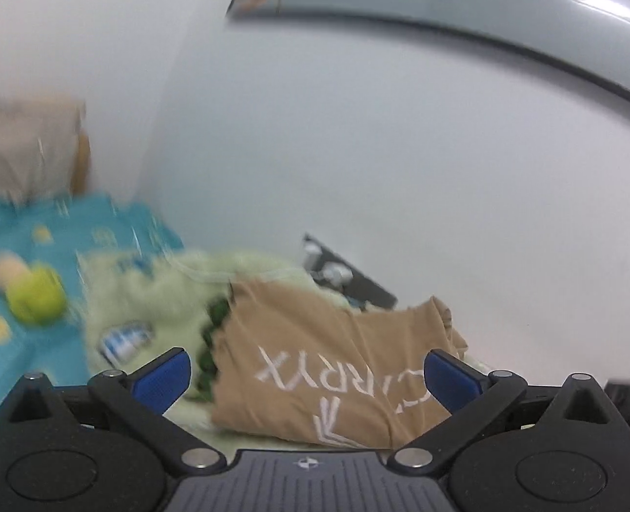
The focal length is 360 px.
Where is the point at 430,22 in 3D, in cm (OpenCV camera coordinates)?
(22.9, -45.9, 58.2)

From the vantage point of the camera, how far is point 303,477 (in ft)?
0.176

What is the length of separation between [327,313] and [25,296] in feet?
1.802

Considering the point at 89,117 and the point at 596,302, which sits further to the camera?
the point at 89,117

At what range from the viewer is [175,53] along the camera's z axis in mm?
1233

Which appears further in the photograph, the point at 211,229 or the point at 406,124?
the point at 211,229

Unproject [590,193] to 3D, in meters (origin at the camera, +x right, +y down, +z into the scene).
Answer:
(0.441, -0.102, 0.453)

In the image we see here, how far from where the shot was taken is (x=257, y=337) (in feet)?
1.287

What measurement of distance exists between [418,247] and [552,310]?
0.271 meters

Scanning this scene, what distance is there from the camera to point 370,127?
0.711 metres

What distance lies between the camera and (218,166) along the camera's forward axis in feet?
3.384

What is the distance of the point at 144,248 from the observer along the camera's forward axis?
0.997 m

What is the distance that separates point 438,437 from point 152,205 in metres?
1.415

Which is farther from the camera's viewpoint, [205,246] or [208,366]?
[205,246]

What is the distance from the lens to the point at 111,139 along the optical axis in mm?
1238

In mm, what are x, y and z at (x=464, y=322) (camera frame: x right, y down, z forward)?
(264, 116, 595)

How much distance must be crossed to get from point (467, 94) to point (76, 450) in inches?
27.67

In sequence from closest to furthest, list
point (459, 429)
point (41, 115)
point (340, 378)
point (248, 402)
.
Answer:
point (459, 429)
point (248, 402)
point (340, 378)
point (41, 115)

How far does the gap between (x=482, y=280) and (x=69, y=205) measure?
3.958ft

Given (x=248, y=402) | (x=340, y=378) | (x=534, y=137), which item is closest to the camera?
(x=248, y=402)

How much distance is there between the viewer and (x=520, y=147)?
1.728 ft

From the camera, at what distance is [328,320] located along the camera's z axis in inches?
17.67

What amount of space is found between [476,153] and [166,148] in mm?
1096
